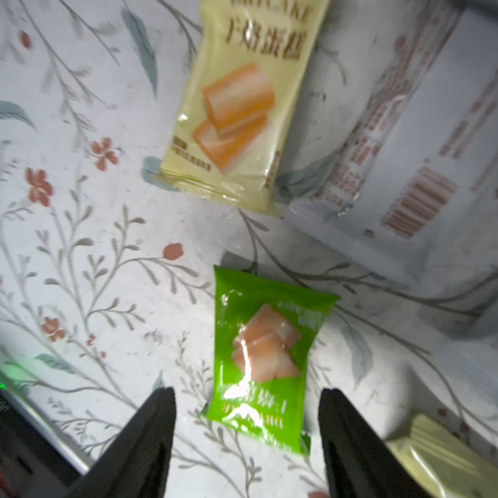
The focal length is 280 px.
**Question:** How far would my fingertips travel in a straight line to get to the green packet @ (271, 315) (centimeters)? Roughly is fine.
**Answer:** Something like 3 centimeters.

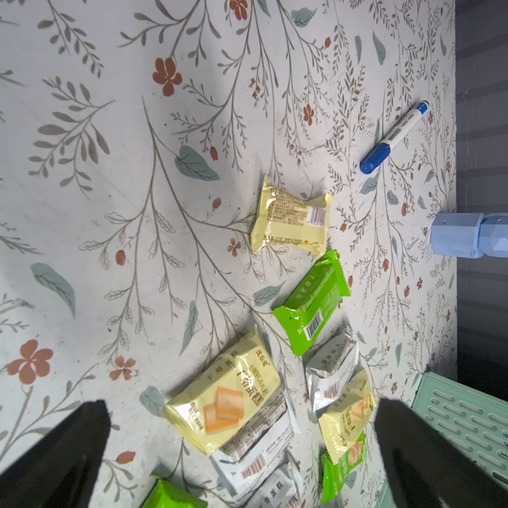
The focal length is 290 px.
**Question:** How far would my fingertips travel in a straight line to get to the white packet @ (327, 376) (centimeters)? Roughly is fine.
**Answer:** Something like 19 centimeters.

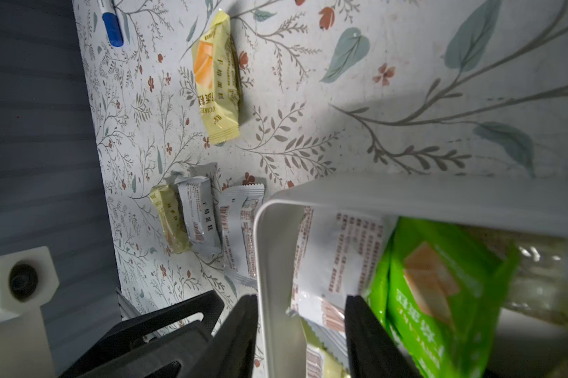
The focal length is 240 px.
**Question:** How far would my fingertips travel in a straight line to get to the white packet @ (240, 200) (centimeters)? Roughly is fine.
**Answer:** Something like 12 centimeters.

